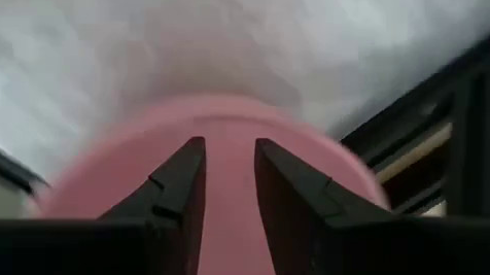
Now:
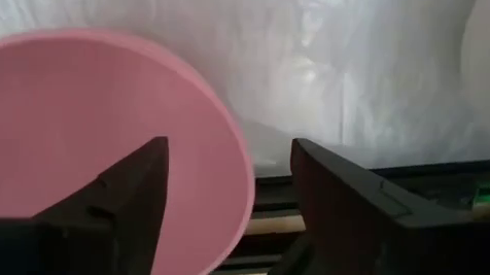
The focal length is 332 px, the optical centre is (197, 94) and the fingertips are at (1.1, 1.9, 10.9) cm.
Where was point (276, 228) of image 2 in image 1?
[412, 159]
